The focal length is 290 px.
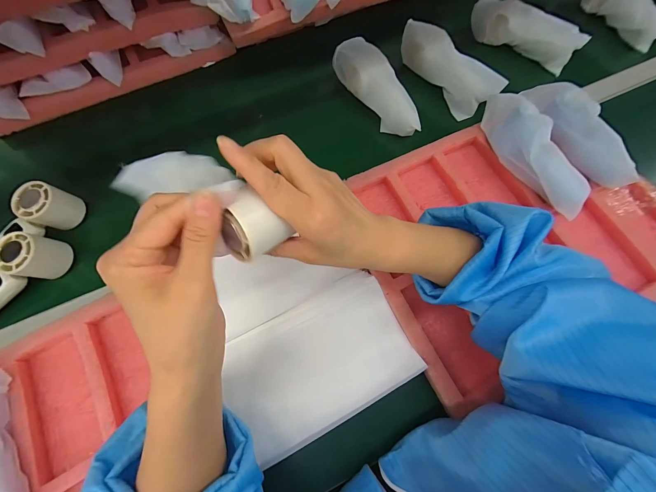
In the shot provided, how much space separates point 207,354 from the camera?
0.630 feet

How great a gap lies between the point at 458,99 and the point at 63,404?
2.334 feet

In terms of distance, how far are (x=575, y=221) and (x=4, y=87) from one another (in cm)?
90.2

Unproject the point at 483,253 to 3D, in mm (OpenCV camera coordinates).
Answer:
(150, 7, 277)

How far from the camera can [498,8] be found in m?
0.53

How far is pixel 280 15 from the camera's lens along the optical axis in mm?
488

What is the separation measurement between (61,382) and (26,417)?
39 millimetres

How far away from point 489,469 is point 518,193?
0.36 meters

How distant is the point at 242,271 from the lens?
35.3cm

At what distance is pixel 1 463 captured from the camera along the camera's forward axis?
0.28 metres

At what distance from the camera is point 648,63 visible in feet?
1.90

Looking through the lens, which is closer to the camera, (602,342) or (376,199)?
(602,342)

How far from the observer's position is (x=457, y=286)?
0.28m

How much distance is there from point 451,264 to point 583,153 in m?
0.33

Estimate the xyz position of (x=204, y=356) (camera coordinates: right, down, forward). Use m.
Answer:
(-0.081, 0.072, 0.188)

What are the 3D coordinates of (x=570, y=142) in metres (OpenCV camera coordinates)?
(0.367, -0.157, 0.436)

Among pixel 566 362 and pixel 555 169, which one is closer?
pixel 566 362

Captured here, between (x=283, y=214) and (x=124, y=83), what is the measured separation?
1.656 ft

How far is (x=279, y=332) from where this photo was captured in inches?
13.98

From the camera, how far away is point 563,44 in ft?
1.77

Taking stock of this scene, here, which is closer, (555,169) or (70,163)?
(555,169)

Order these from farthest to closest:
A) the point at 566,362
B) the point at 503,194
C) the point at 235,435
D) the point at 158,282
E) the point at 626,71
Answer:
the point at 626,71 > the point at 503,194 > the point at 235,435 > the point at 566,362 > the point at 158,282

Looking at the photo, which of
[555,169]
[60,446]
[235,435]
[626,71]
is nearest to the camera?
[235,435]
